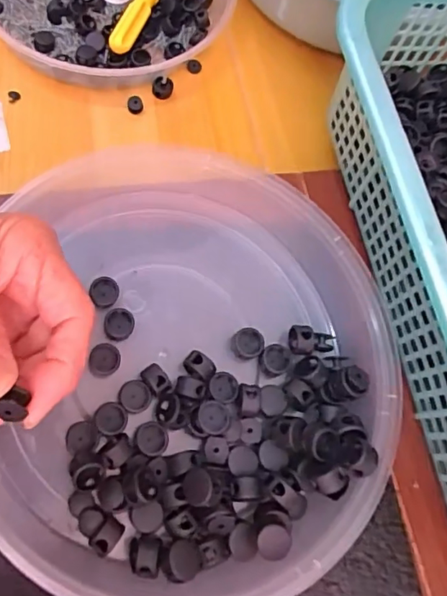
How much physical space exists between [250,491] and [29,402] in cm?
13.4

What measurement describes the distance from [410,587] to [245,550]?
9.5 centimetres

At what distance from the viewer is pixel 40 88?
0.391 meters

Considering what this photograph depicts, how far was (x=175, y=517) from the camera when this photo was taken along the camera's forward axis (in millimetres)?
268

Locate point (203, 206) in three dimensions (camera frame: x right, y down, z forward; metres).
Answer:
(-0.016, -0.061, 0.325)

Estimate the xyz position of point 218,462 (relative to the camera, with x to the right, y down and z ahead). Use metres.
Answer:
(-0.007, 0.083, 0.286)

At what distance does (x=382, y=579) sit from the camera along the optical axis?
31.0 centimetres

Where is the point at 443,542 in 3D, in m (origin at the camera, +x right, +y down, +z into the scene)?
(0.116, 0.132, 0.337)

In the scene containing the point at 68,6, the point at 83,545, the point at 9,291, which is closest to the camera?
the point at 9,291

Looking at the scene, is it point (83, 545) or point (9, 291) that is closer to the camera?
point (9, 291)

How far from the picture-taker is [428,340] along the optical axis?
1.012 feet

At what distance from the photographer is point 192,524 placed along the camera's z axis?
269mm

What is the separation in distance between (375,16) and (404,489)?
28.8cm

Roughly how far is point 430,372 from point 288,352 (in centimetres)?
7.6

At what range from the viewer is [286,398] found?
0.306 meters

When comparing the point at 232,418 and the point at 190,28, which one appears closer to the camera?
the point at 232,418

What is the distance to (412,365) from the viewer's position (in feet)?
1.097

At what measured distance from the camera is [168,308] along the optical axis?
31.0 cm

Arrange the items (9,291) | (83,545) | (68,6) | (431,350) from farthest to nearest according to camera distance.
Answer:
(68,6)
(431,350)
(83,545)
(9,291)

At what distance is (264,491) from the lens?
0.915 ft

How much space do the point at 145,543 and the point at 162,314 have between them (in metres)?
0.117

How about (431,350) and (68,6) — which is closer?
(431,350)

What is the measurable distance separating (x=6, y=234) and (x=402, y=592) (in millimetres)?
273
